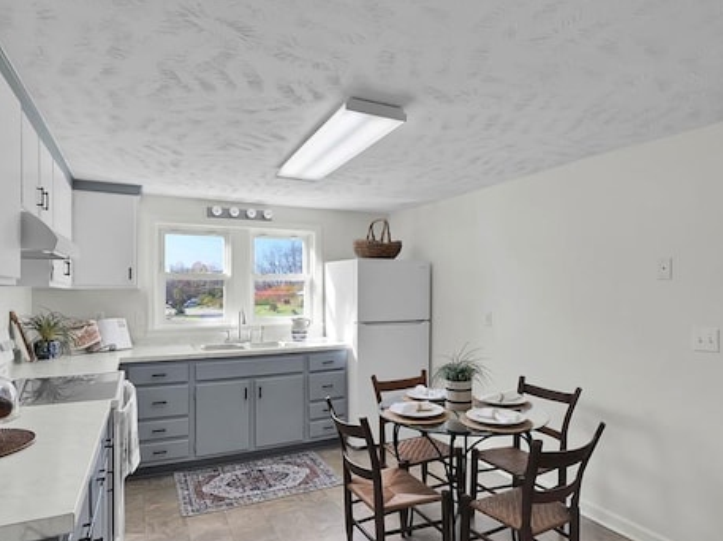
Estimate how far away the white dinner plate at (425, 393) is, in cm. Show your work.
Edge pixels: (406, 391), (446, 396)
Actual size ≈ 24.0 cm
Size in the image = sqrt((446 - 406)^2 + (396 - 391)^2) = 40 px
Focal length ≈ 470 px
Depth = focal length * actual size / size in the image = 470 * 24.0 / 40 = 282.0 cm
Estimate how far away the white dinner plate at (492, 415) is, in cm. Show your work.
Edge pixels: (465, 415), (526, 418)
Actual size ≈ 31.3 cm
Size in the image = sqrt((526 - 465)^2 + (418 - 415)^2) = 61 px
Depth = focal length * actual size / size in the image = 470 * 31.3 / 61 = 241.2 cm
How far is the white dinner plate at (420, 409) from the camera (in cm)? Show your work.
Edge pixels: (388, 410), (444, 410)
Actual size ≈ 30.1 cm
Size in the image = 444 - 388 = 56 px
Depth = focal length * actual size / size in the image = 470 * 30.1 / 56 = 252.6 cm
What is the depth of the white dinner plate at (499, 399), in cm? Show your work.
Edge pixels: (476, 400), (526, 400)
Actual size ≈ 28.1 cm
Size in the image = 526 - 476 = 50 px
Depth = focal length * actual size / size in the image = 470 * 28.1 / 50 = 264.1 cm
